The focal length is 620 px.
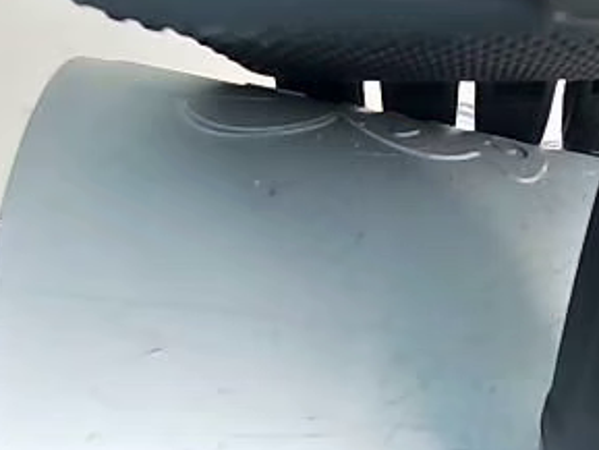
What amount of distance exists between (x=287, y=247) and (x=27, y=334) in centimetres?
3.3

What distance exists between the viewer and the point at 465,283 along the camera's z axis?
0.268ft

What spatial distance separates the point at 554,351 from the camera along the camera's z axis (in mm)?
78

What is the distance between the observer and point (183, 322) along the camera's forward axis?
8.5 centimetres

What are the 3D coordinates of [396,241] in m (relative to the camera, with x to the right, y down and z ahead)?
(0.013, 0.002, 0.084)

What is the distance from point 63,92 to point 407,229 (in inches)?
1.99

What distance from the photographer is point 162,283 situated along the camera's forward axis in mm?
85

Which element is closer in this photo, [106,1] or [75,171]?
[106,1]

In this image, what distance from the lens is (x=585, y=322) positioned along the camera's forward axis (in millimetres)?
59

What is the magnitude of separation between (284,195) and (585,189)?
4.4 centimetres

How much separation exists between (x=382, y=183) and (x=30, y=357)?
0.163 feet

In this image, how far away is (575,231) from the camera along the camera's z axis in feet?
0.267

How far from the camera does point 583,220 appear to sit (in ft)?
0.268

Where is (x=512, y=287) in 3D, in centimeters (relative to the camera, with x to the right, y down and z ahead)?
(2.9, 0.9, 8.1)

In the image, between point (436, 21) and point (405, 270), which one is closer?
point (436, 21)

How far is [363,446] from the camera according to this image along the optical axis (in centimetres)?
8.7

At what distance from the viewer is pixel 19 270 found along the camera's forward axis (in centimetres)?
8.6

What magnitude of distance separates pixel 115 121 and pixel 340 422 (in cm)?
5.1

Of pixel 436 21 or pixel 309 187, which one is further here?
pixel 309 187

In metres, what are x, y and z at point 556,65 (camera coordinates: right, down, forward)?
(0.032, -0.020, 0.073)
